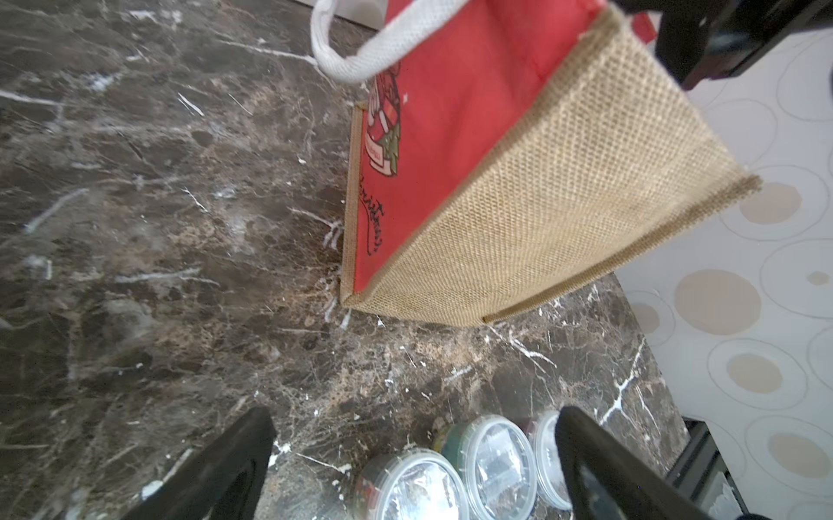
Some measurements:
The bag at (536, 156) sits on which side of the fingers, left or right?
My answer: right.
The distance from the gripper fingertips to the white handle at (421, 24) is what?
Looks like 16.3cm.
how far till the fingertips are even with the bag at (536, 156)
About 7.3cm along the axis.
